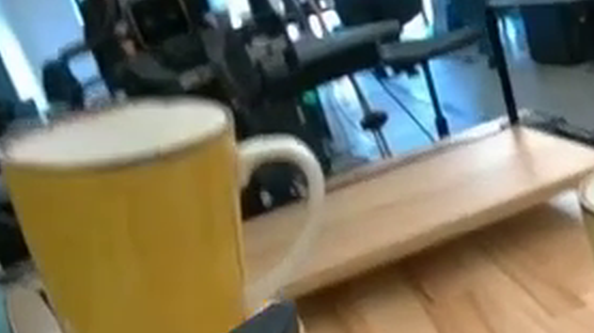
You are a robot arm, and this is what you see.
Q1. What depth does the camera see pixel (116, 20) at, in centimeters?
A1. 59.5 cm.

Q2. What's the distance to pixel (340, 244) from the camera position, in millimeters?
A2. 566 mm.

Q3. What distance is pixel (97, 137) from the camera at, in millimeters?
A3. 300 mm.

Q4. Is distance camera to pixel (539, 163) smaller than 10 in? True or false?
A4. False.

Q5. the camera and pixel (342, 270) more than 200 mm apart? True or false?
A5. True.

